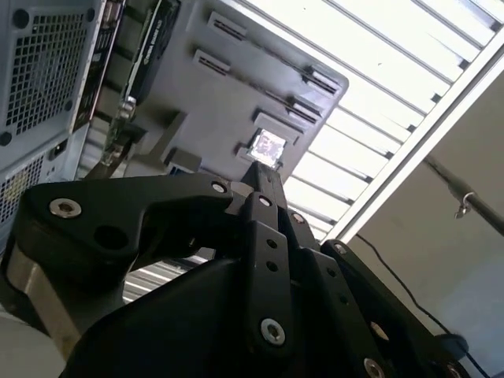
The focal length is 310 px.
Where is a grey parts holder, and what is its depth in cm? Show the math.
Location: (240, 83)
Edge pixels: (198, 155), (271, 32)
Span in pixels = √((271 - 198)² + (155 - 32)²) = 143 px
Real span ≈ 15.8 cm
Depth = focal length · real span / span in pixels = 310 · 15.8 / 143 = 34.3 cm
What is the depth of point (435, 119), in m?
0.36
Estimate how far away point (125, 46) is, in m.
0.32
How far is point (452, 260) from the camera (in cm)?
147.3
